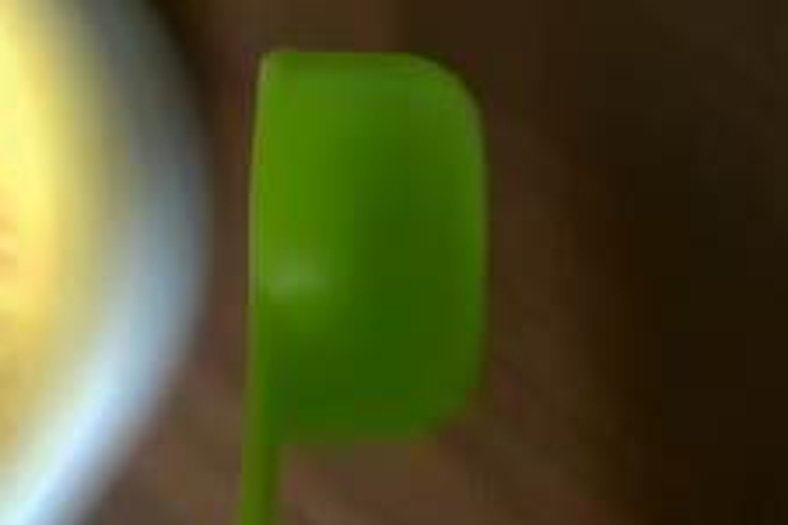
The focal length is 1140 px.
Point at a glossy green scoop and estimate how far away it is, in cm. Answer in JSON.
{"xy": [369, 243], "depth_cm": 11.0}
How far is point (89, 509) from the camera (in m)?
0.257
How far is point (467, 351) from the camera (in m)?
0.114
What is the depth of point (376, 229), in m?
0.111
